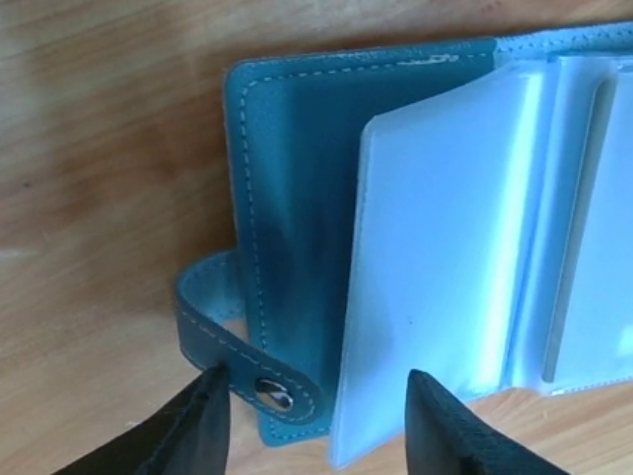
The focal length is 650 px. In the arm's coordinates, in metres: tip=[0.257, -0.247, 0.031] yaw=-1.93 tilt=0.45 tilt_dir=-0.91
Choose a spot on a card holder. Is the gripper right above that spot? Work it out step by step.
Card holder: at (509, 194)
Going straight down, the gripper lands at: (304, 353)
Offset right in the image ≈ 0.049 m
Offset up in the image ≈ 0.037 m
Image right, in the arm's axes = (cos(yaw), sin(yaw)) = (cos(-1.93), sin(-1.93)) = (-0.352, -0.936)
Image up, in the arm's axes = (-sin(yaw), cos(yaw)) = (0.936, -0.352)
Move = offset right × image right + offset up × image up = 0.049 × (-0.352, -0.936) + 0.037 × (0.936, -0.352) = (0.017, -0.059) m
Target = tip + move = (0.257, -0.247) + (0.017, -0.059) = (0.274, -0.306) m
Distance to move = √(0.017² + (-0.059)²) = 0.061 m
Lined up (within 0.02 m)? 0.061 ≥ 0.02, so no
